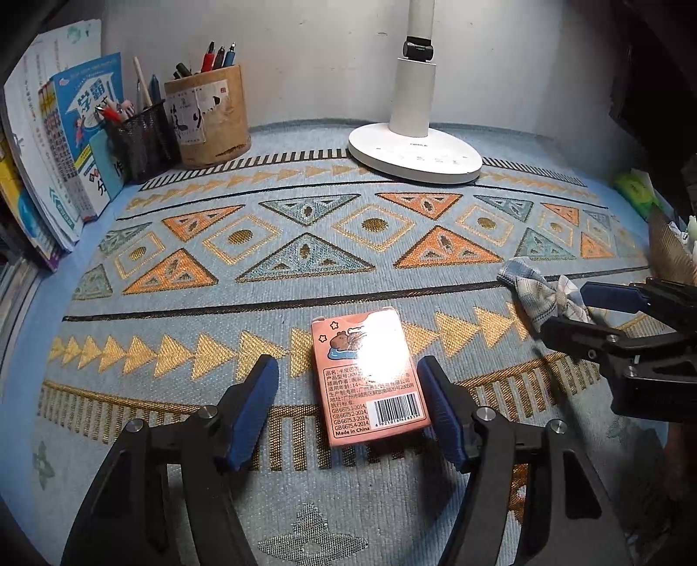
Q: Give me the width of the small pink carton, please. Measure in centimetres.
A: approximately 3.9 centimetres
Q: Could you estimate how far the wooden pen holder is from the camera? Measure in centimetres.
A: approximately 20.8 centimetres
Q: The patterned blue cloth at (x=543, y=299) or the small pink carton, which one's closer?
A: the small pink carton
